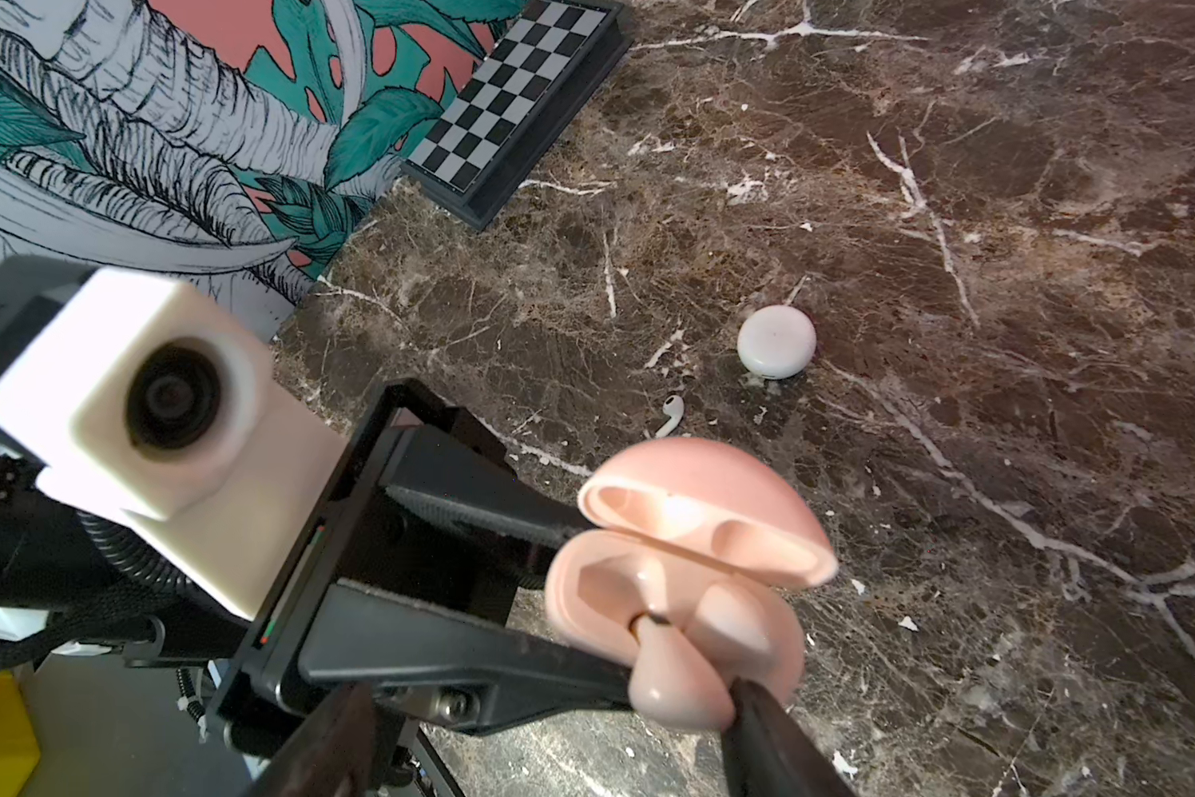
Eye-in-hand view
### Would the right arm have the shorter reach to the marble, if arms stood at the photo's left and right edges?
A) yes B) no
A

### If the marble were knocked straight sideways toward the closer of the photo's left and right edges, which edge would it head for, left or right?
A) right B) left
A

